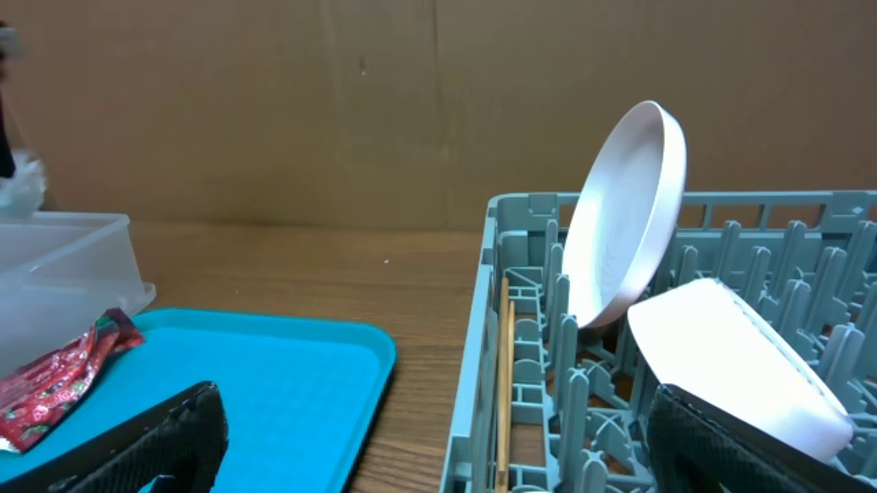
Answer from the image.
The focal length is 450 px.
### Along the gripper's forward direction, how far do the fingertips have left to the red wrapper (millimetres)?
196 millimetres

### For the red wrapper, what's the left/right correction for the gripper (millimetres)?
313 millimetres to the left

